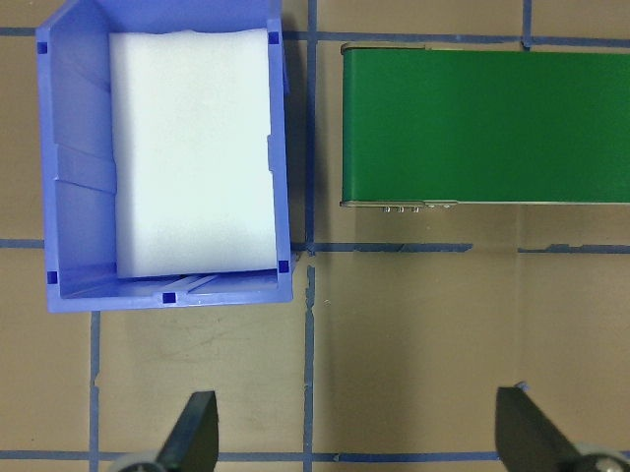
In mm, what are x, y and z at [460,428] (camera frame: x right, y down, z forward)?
(158, 216, 511)

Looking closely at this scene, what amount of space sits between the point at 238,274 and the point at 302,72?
23.5cm

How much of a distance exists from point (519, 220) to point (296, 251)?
0.25 meters

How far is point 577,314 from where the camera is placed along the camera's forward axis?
0.51m

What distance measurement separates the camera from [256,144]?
1.539 ft

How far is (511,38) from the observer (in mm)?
508

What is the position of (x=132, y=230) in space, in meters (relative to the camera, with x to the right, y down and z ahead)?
(-0.191, -0.006, 0.467)

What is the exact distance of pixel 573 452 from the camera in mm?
107

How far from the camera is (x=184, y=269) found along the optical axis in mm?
467

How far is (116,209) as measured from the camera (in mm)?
466

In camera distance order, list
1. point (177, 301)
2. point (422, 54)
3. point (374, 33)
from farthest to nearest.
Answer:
1. point (374, 33)
2. point (422, 54)
3. point (177, 301)

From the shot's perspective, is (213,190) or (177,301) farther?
(213,190)

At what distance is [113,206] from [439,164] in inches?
12.90

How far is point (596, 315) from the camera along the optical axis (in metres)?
0.51

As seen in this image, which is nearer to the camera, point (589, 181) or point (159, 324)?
point (589, 181)

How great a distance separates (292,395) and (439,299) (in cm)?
19.6

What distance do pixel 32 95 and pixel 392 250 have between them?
435 millimetres

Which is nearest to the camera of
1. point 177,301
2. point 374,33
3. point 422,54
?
point 177,301

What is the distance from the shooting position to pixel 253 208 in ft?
1.54

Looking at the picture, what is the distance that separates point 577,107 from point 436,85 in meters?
0.14

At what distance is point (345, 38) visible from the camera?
0.51m

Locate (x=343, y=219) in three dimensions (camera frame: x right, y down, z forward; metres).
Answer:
(0.027, -0.019, 0.508)

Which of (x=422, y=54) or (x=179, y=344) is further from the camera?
(x=179, y=344)
